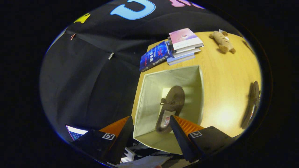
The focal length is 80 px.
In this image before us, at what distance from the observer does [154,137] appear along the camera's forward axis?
0.756 ft

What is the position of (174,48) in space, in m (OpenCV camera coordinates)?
(0.117, -0.230, 0.336)

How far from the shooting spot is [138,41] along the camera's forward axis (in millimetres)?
689

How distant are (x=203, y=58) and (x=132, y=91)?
0.819 meters

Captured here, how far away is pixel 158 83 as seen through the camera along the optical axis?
0.339m

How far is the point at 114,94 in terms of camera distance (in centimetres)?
75.5

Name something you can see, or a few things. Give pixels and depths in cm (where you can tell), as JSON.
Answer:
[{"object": "plush toy", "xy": [221, 41]}, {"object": "light wooden table", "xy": [224, 77]}, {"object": "blue book", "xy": [154, 56], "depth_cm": 47.1}]

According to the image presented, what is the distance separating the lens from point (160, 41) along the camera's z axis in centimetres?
61.0

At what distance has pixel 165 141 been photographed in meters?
0.194

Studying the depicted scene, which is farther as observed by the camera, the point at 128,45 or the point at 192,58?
the point at 128,45

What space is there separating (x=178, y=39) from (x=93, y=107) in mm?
946

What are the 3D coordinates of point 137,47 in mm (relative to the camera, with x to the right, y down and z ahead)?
(-172, -535, 794)

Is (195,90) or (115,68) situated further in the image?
(115,68)

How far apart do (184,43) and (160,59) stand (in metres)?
0.183

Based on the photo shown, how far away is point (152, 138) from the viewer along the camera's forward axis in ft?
0.713

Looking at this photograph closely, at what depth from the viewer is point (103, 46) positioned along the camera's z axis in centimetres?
65.9

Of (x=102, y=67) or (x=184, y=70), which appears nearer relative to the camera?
(x=184, y=70)

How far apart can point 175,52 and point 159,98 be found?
0.291 m
